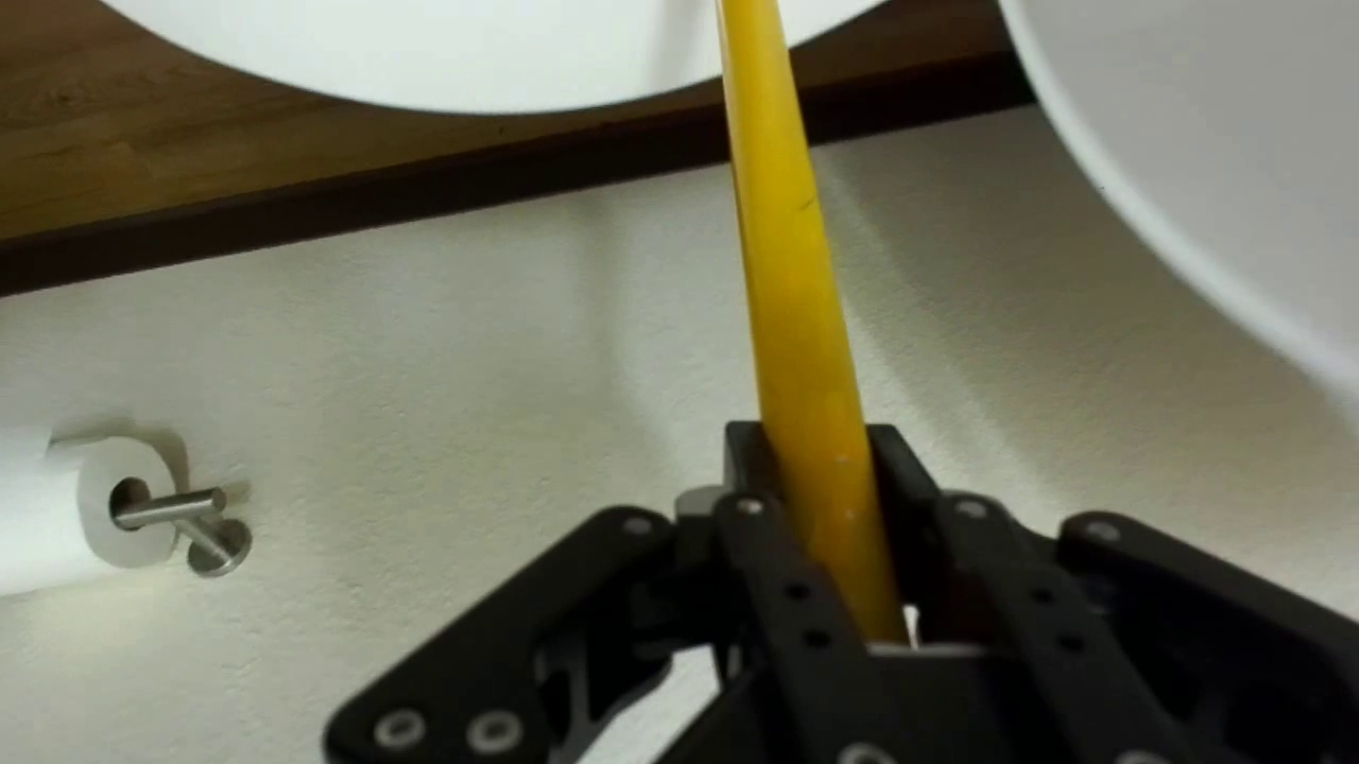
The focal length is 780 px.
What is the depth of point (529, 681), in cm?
8.9
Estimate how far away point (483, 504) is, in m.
0.643
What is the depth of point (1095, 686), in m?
0.080
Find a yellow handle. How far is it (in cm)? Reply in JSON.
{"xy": [804, 364], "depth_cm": 15.9}
